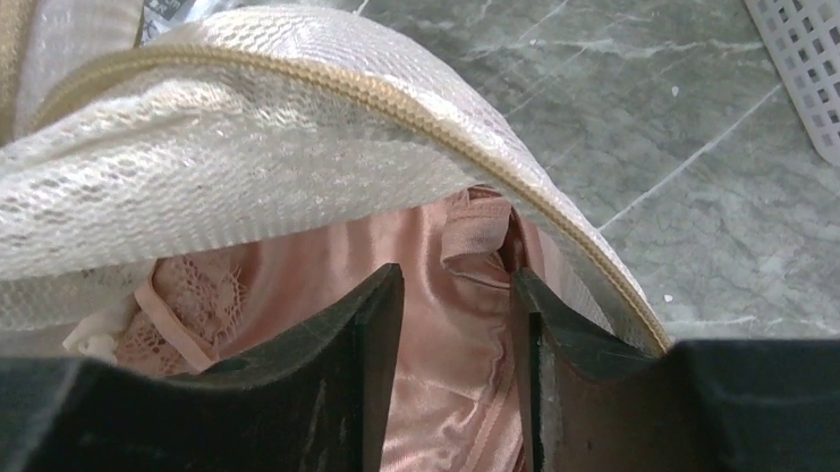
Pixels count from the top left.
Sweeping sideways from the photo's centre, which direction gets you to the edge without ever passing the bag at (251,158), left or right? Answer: right
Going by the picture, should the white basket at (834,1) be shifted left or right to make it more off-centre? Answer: right
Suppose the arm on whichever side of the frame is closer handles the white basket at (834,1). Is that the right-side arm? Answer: yes
